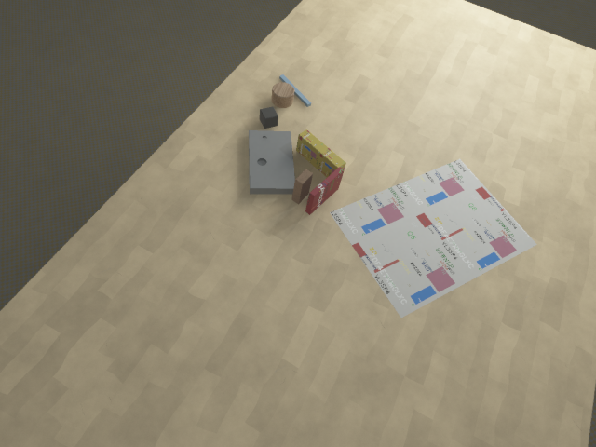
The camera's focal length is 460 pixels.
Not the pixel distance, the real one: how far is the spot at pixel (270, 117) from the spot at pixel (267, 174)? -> Approximately 0.127 m.
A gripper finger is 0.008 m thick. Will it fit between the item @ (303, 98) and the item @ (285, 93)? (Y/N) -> Y.
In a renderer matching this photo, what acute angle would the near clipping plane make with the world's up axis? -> Approximately 57 degrees.
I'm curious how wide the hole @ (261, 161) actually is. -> Approximately 0.017 m.
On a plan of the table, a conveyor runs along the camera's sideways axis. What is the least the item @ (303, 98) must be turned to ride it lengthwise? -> Approximately 54 degrees.
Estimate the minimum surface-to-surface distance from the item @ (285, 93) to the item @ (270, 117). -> Approximately 0.028 m.
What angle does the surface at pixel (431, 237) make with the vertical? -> Approximately 90 degrees.
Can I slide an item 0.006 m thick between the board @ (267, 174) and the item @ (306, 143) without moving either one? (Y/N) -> Y.
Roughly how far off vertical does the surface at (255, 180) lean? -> Approximately 90 degrees.
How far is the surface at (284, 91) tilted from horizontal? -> Approximately 1 degree.
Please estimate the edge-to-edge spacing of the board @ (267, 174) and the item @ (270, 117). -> Approximately 0.019 m.
